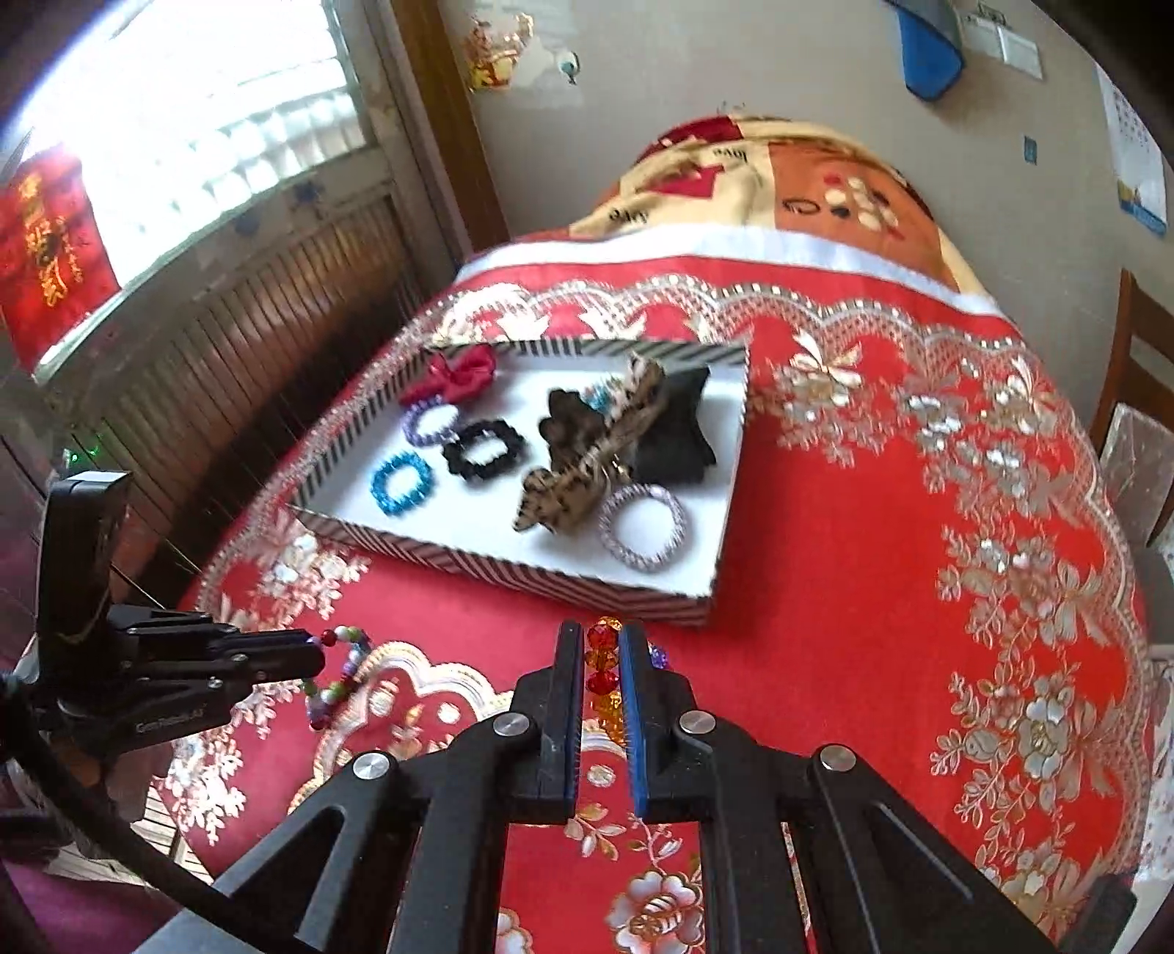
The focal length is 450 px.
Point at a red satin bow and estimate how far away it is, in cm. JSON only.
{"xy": [458, 382], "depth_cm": 38.8}
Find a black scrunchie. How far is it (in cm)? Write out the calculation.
Location: (454, 452)
Endpoints: (447, 467), (517, 432)
Size in the image = √((517 − 447)² + (467 − 432)²) = 78 px
Real size ≈ 6.1 cm
Depth = focal length × real size / size in the image = 450 × 6.1 / 78 = 35.2 cm
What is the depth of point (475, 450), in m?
0.355
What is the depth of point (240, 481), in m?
0.481
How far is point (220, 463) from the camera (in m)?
0.447
